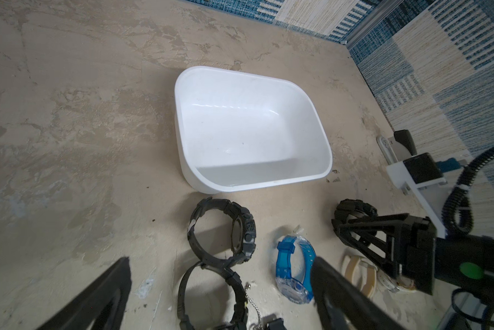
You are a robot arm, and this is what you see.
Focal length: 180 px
Q1. how far left-right is the white storage box at column 251, row 135 relative to the hand
(Unit: cm)
A1. right by 5.2 centimetres

Q2. How far do I need to slide sideways to line up with the blue watch at column 297, row 290 (cm)?
A2. right by 9.2 centimetres

Q3. Looking down the gripper's axis, how far ahead of the tips is the blue watch at column 297, row 290 (cm)?
A3. approximately 7.0 centimetres

Q4. Along the direction of approach, how far does the white storage box at column 251, row 135 lie ahead of the tips (cm)?
A4. approximately 24.2 centimetres

Q5. State the up/down offset of the blue watch at column 297, row 290 from the gripper's pointing line in the end effector's frame. (Unit: cm)
A5. down by 14.5 centimetres

